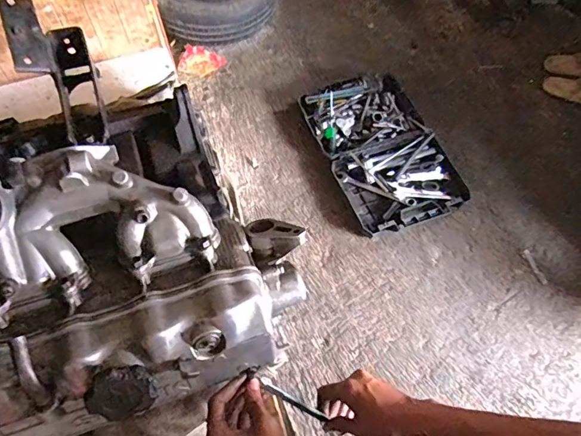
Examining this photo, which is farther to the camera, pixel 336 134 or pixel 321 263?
pixel 336 134

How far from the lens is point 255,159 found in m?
1.65

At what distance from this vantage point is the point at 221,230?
0.54 m

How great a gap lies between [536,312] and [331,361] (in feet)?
2.18

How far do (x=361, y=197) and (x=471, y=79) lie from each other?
0.69 m

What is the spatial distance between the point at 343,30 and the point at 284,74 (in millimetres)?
363

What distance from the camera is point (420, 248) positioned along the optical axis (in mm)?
1522

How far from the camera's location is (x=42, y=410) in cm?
42.4

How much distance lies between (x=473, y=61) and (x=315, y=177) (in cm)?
82.8

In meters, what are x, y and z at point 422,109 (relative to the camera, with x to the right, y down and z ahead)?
(0.496, -0.408, 1.716)

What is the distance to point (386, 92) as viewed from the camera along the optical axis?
5.705 ft

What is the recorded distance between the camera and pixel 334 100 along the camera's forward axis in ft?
5.61

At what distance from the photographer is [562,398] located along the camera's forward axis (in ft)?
4.30

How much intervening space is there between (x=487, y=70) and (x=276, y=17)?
0.89 metres

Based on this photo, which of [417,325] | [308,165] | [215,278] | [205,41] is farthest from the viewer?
[205,41]

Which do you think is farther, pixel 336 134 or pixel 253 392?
pixel 336 134

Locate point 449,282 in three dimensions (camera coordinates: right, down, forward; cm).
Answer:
(51.5, 21.0, 147.4)

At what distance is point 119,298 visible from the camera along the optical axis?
0.47 meters

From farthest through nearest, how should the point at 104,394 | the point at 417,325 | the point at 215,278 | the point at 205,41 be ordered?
the point at 205,41, the point at 417,325, the point at 215,278, the point at 104,394

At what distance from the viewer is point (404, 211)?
154.0 cm

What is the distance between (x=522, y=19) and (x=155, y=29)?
6.270 ft

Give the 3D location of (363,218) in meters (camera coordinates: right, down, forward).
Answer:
(0.248, 0.001, 1.547)

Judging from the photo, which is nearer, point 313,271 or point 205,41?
point 313,271
